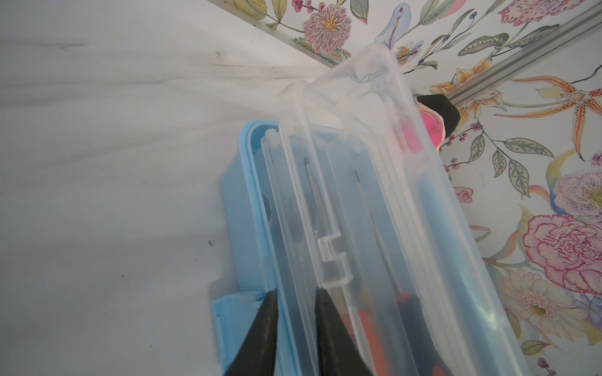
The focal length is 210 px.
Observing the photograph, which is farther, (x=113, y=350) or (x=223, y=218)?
(x=223, y=218)

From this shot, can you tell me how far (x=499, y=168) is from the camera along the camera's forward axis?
0.548 m

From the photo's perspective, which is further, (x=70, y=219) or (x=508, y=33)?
(x=508, y=33)

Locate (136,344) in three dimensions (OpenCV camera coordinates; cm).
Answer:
(-10.1, 9.5, 13.2)

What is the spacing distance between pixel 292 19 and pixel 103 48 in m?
0.276

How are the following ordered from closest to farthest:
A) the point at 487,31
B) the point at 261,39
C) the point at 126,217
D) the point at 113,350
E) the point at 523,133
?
the point at 113,350 < the point at 126,217 < the point at 261,39 < the point at 487,31 < the point at 523,133

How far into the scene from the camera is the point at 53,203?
0.426 ft

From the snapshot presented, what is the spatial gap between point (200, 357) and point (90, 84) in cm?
20.7

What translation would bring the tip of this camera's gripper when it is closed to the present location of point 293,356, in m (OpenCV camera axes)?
(-0.002, 0.036, 0.019)

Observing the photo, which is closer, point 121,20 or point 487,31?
point 121,20

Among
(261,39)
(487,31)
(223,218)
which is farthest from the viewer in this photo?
(487,31)

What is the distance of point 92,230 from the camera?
0.446 feet

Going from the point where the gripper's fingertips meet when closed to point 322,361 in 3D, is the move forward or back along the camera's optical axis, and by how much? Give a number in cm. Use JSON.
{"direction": "back", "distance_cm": 2.5}

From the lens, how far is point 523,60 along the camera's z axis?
0.510m

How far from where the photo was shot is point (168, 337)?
142 mm

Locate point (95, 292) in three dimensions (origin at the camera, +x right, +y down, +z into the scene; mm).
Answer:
(-124, 63, 128)

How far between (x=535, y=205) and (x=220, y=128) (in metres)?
0.706

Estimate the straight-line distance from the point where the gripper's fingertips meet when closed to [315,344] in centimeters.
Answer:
3.1

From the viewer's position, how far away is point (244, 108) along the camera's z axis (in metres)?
0.243

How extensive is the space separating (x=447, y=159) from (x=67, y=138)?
0.792 meters

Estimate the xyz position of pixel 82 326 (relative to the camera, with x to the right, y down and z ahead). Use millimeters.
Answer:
(-124, 77, 121)

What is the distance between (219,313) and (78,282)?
0.285 ft

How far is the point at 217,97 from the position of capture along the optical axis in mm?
226

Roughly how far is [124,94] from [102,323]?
156mm

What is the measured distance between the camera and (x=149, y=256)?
0.489 ft

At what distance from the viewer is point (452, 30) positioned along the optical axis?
42.3 centimetres

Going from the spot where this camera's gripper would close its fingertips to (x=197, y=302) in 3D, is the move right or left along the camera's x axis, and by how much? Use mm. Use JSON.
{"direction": "left", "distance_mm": 74}
